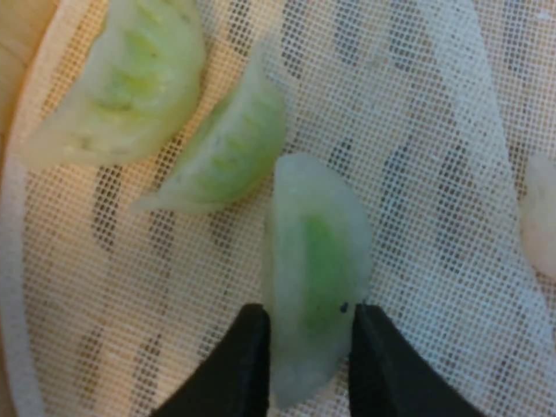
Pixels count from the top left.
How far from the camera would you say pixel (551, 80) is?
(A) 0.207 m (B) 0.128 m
B
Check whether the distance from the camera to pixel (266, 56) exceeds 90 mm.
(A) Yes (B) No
A
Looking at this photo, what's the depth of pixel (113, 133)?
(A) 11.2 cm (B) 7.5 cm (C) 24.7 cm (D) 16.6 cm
A
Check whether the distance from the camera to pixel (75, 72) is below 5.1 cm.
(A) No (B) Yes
A
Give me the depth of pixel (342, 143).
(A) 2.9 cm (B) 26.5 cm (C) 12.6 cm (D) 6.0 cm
C
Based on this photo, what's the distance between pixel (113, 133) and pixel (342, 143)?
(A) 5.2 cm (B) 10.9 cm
A
